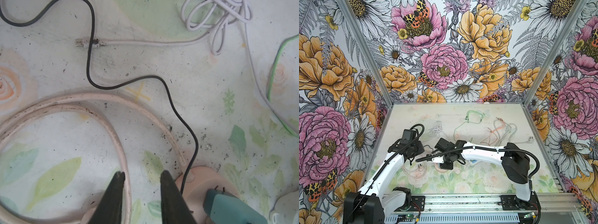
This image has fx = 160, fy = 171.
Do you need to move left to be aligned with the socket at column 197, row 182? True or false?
False.
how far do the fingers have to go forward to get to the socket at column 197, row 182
0.061 meters ahead.
